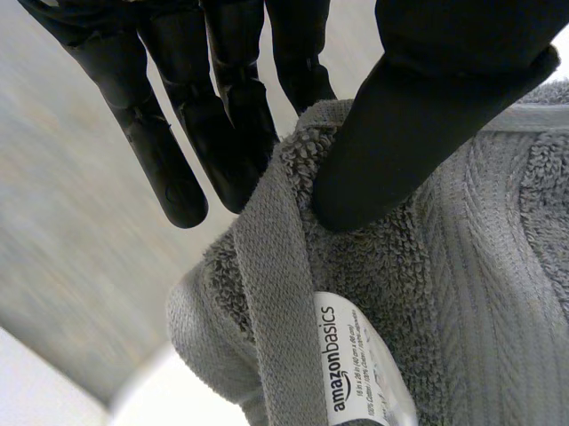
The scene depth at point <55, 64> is 543 mm.
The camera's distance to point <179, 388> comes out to 529 mm.
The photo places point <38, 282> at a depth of 567 mm.
